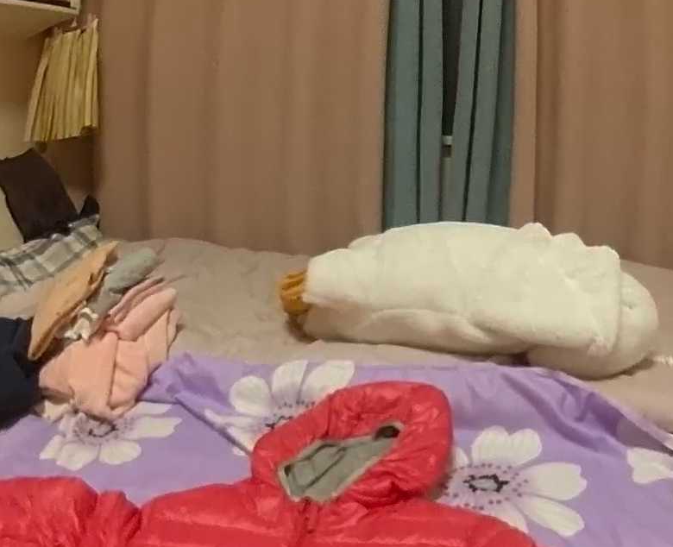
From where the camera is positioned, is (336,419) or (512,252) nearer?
(336,419)

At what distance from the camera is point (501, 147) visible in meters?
1.385

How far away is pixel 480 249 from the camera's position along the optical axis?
79.2 centimetres

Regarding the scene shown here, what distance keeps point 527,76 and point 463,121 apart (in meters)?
0.215

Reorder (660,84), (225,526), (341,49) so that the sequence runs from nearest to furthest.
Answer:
(225,526)
(660,84)
(341,49)

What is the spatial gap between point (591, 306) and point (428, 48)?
38.35 inches

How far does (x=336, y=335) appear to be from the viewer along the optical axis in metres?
0.880

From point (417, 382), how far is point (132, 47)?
154.1cm

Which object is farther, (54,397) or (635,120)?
(635,120)

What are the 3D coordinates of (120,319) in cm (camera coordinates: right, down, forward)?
(-36.8, 5.9, 85.8)

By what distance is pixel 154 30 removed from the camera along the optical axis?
5.214 feet

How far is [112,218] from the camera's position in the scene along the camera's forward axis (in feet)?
5.731

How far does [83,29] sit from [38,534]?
161.1 centimetres

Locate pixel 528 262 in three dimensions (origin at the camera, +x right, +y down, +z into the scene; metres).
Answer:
(0.278, -0.023, 0.752)

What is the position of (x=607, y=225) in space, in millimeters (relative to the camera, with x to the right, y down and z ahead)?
(732, -166, 1343)

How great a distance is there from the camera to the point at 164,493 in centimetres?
53.0

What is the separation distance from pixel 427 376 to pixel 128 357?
489 mm

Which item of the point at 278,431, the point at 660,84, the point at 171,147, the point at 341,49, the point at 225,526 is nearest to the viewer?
the point at 225,526

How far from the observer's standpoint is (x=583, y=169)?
1.333 metres

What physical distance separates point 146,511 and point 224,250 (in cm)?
111.3

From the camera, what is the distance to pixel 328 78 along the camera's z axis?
1.495m

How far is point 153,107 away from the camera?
5.398 ft

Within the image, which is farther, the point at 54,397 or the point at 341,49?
the point at 341,49
